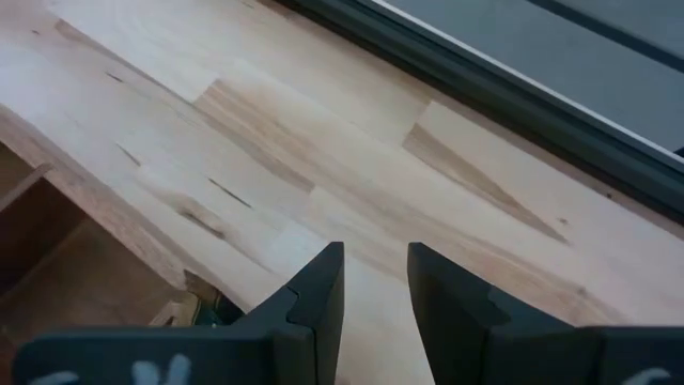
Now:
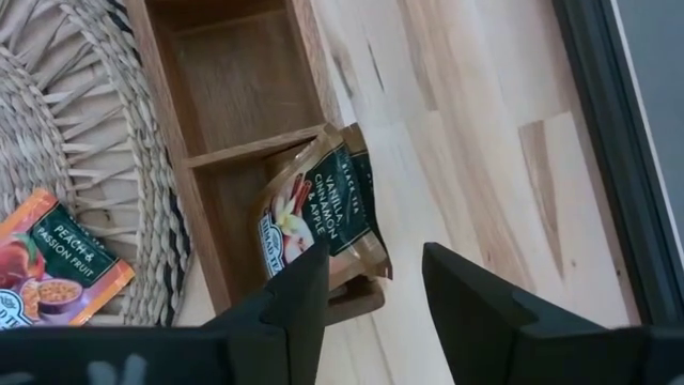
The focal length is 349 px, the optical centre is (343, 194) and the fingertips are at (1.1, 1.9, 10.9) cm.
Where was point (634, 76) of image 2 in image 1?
[458, 42]
